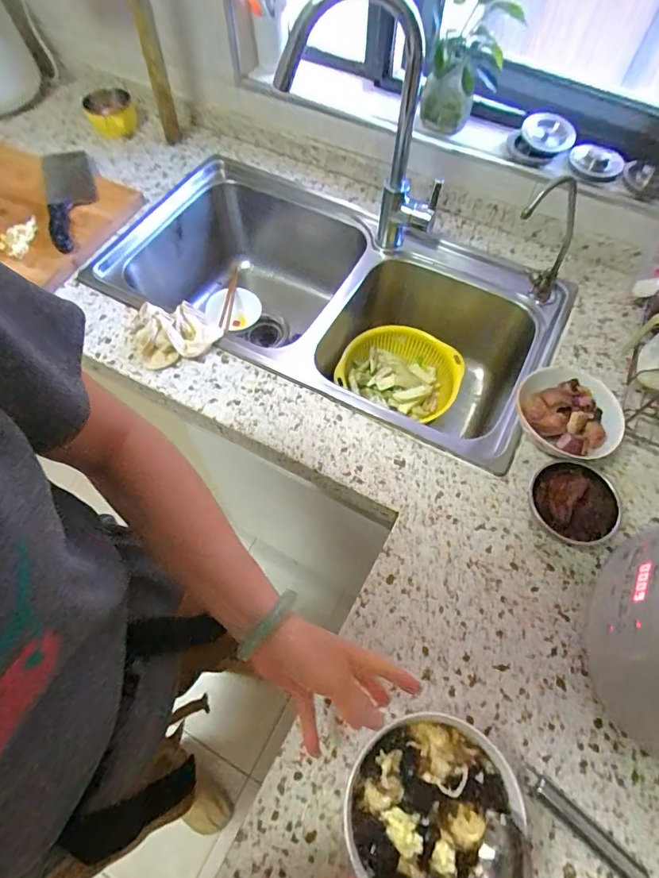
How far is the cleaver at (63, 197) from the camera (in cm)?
82.0
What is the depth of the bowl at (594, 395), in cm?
62.4
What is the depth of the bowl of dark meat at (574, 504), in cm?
57.8
